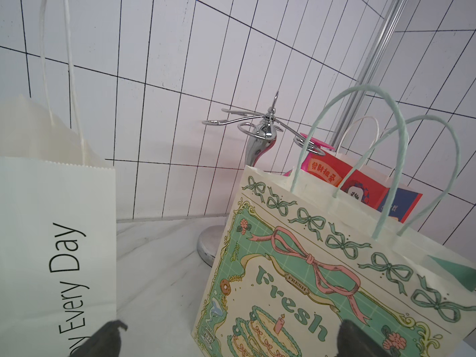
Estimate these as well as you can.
Q: On which side, left or right, of the fingers is the bag at pixel column 306, row 271?
Options: left | right
A: right
Q: How much farther forward along the gripper's pointing direction is the bag at pixel column 306, row 271 than the fingertips?
Options: 162 millimeters | 98 millimeters | 36 millimeters | 59 millimeters
A: 98 millimeters
